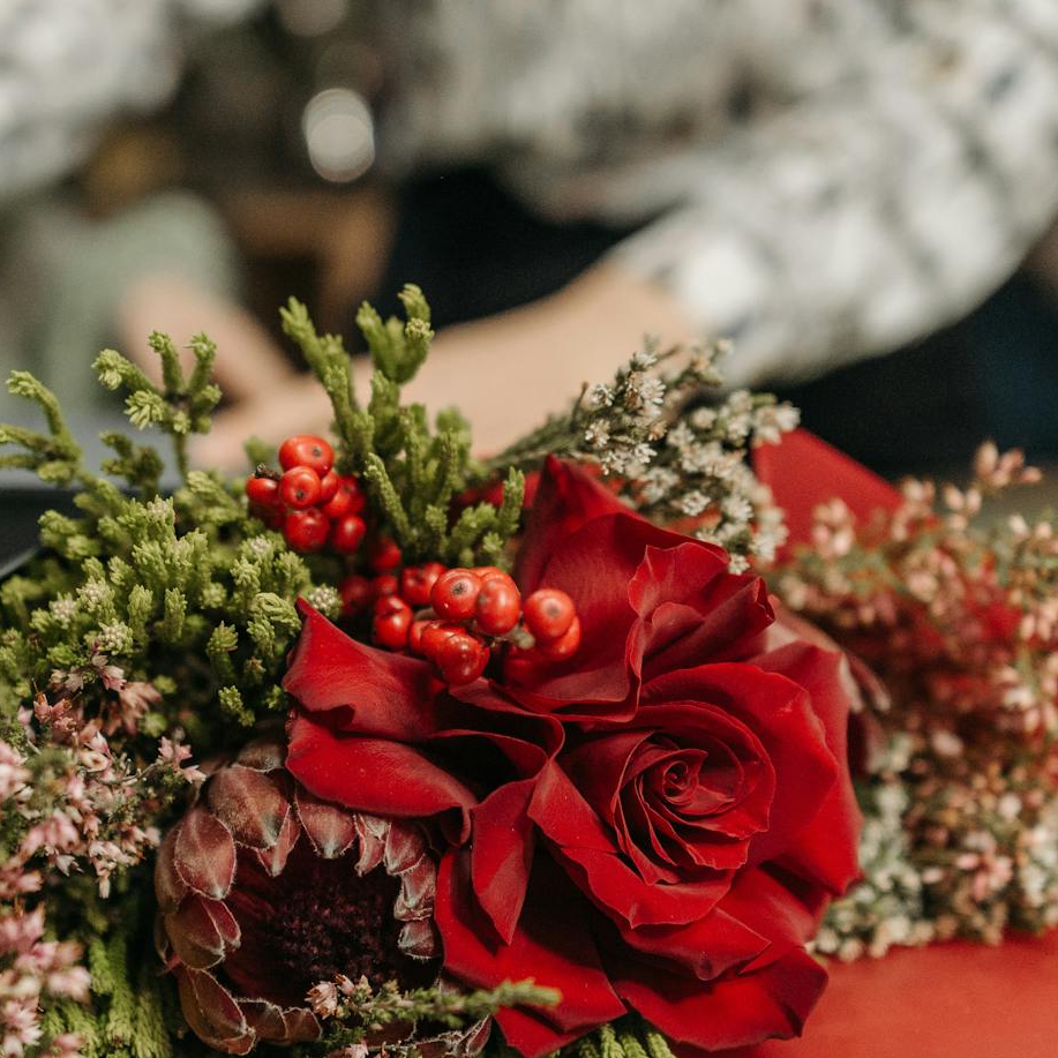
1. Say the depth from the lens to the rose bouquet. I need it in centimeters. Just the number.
33.9
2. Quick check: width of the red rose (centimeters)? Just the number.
12.9
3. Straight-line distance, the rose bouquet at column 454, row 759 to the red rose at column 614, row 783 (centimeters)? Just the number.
3.6
